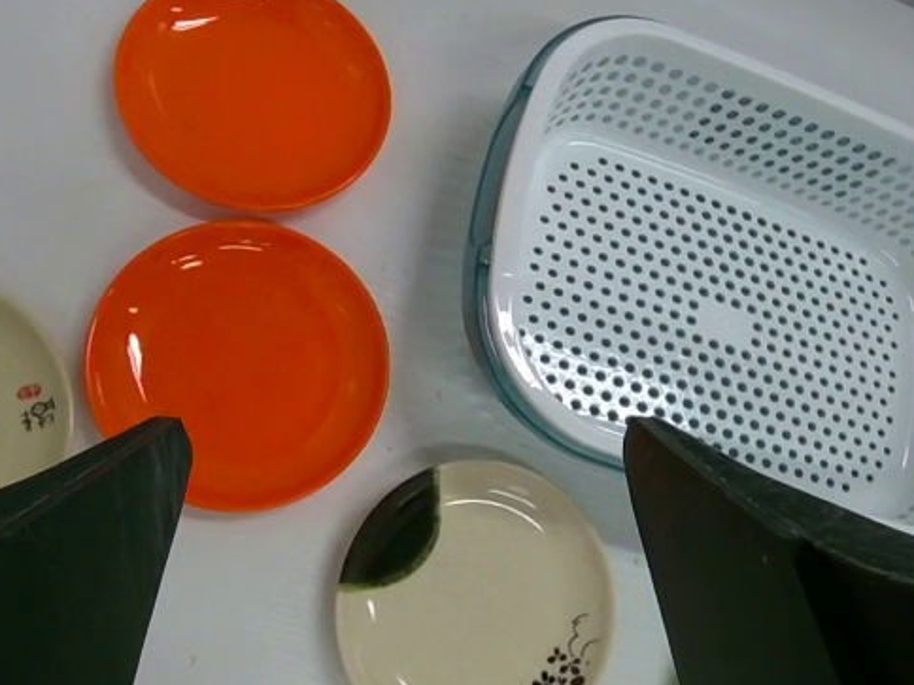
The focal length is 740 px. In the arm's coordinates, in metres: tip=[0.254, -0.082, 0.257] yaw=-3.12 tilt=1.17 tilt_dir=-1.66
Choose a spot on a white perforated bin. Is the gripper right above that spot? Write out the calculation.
White perforated bin: pixel (578, 134)
Where the gripper would land: (295, 507)
Offset right in the picture ≈ 0.166 m
Offset up in the picture ≈ 0.232 m
Picture right, in the arm's axes = (cos(yaw), sin(yaw)) = (cos(-3.12), sin(-3.12)) = (-1.000, -0.022)
Picture up, in the arm's axes = (-sin(yaw), cos(yaw)) = (0.022, -1.000)
Move = offset right * picture right + offset up * picture up = 0.166 * (-1.000, -0.022) + 0.232 * (0.022, -1.000) = (-0.161, -0.236) m
Goal = tip + move = (0.254, -0.082) + (-0.161, -0.236) = (0.093, -0.318) m
Distance to move = sqrt((-0.161)^2 + (-0.236)^2) = 0.286 m
Lined up (within 0.02 m)? 0.286 >= 0.02, so no
